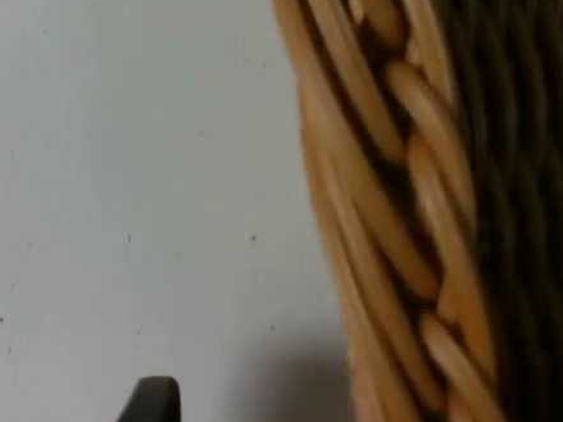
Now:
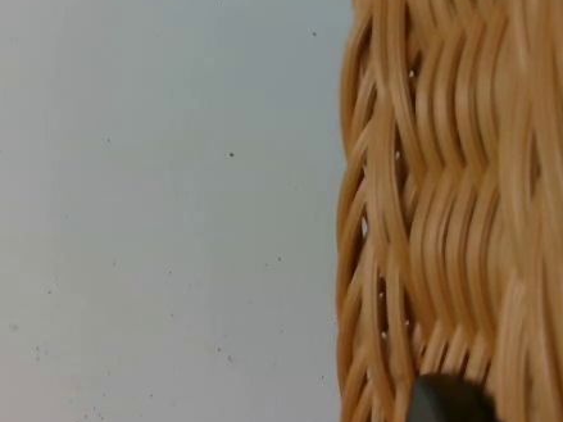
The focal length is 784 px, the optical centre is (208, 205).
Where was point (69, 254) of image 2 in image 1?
[29, 234]
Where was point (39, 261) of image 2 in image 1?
out of view
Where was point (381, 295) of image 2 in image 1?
moved
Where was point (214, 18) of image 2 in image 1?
out of view
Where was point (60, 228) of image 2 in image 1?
[1, 185]
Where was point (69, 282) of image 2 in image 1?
[38, 291]
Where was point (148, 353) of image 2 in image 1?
[225, 412]
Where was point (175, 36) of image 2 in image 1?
out of view
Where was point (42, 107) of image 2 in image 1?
out of view
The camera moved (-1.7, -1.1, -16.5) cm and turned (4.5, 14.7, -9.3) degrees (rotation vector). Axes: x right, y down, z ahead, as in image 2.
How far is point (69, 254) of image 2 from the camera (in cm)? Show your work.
Match in image 1: (29, 234)
Lens distortion: small
Corrected for the turn = (29, 234) rotated by (-4.5, -14.7, 9.3) degrees = (-210, 252)
Disparity in x = -210 - 69 = -279 px
Pixels from centre = -210 - 208 = -418 px
Depth = (focal length * move right - pixels from centre * move ahead) / disparity = (784 * (-1.7) - (-418) * (-16.5)) / (-279) = (-1332.8 - 6897) / (-279) = -8229.8 / (-279) = 29.5 cm
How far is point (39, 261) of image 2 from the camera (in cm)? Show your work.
Match in image 1: out of view, so can't triangulate
Depth ~ 29.0 cm
